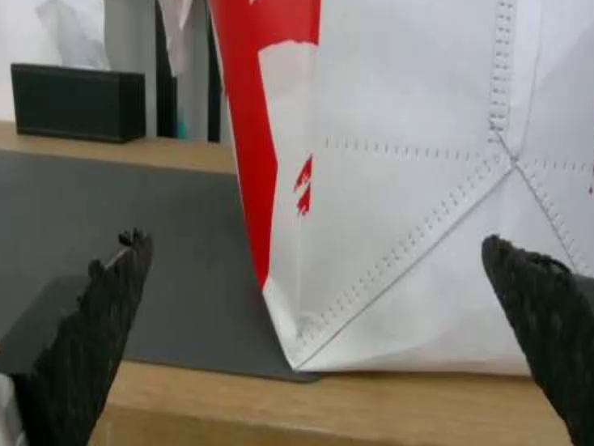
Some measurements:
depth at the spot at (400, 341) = 200 millimetres
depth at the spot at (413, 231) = 191 millimetres
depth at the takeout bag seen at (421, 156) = 187 millimetres
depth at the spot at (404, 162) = 187 millimetres
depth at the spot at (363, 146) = 187 millimetres
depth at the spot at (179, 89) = 1031 millimetres
